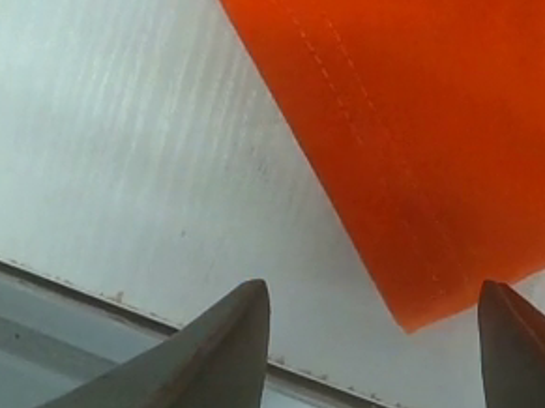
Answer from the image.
What distance is pixel x=0, y=173 from the camera at?
Answer:
about 19.9 centimetres
is the pointed hem @ x=411, y=309 further away than 9 centimetres from cam
Answer yes or no.
Answer:
yes
Give me the range from the camera to pixel x=143, y=240.
Answer:
about 19.0 centimetres
Let me know the depth of pixel x=259, y=111.
Answer:
about 18.3 centimetres
What's the z-distance of pixel x=358, y=369 from the camera?
Answer:
about 17.7 centimetres
